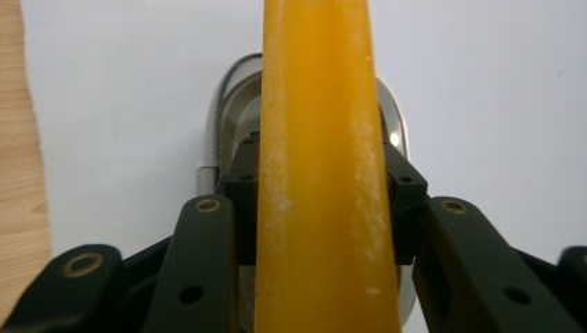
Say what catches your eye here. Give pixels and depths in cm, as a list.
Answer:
- block [321,181]: 7.3 cm

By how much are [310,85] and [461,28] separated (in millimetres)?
205

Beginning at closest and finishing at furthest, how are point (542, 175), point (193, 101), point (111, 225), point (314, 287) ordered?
point (314, 287) → point (111, 225) → point (193, 101) → point (542, 175)

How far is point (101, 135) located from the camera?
0.532 feet

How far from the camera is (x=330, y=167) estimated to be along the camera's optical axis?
74mm

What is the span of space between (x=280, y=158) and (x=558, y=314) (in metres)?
0.059

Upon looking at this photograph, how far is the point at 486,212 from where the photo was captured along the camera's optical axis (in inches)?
7.54

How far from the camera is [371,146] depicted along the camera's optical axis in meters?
0.076

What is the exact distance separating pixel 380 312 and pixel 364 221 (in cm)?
2.0

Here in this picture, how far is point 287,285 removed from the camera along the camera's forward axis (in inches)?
2.70

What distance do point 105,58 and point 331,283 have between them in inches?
7.05

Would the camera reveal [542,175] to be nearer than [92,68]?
No

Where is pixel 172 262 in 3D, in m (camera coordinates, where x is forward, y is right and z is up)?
(0.058, -0.024, -0.019)

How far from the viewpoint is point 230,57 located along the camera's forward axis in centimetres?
18.5

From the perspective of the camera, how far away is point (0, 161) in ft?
0.525

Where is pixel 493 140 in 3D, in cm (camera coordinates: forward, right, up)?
(20.5, 13.7, 1.8)

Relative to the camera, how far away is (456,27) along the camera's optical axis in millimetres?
222

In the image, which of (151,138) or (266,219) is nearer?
(266,219)
